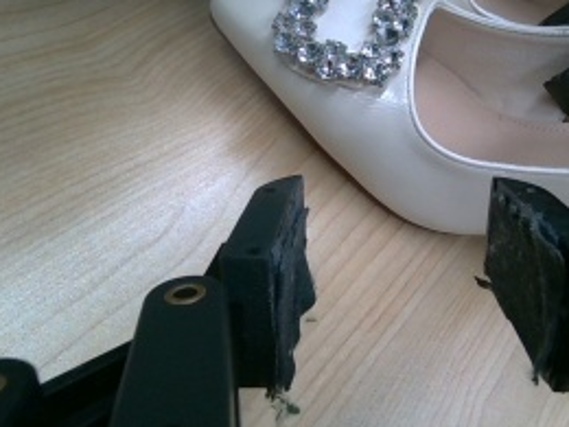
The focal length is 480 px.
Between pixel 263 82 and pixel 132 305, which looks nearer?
pixel 132 305

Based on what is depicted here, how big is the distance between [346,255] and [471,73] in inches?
3.77

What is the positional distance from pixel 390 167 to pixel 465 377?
0.080m

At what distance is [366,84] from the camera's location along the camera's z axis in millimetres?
145

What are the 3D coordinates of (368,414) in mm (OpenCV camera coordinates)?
(27, 64, 149)

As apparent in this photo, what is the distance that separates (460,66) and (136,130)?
129mm

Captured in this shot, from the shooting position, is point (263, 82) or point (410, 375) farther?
point (263, 82)

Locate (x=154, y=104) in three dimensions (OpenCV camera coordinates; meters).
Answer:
(-0.043, -0.037, 0.166)

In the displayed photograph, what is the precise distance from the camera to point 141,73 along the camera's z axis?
0.169 m

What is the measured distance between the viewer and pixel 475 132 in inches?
7.20

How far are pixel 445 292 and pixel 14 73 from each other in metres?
0.160

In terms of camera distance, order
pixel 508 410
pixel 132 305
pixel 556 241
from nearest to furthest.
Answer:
pixel 556 241, pixel 132 305, pixel 508 410

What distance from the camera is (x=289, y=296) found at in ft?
0.291

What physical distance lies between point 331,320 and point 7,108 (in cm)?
11.8

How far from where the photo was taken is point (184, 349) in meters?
0.064

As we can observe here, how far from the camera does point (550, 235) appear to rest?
74mm

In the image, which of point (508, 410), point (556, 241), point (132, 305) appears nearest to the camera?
point (556, 241)

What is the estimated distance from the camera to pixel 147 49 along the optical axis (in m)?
0.173

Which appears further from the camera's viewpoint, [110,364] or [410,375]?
[410,375]

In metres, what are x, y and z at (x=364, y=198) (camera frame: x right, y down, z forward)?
(0.030, -0.006, 0.177)

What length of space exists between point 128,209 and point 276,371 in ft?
0.290

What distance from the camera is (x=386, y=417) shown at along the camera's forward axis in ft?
0.492

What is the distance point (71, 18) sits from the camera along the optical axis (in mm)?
169
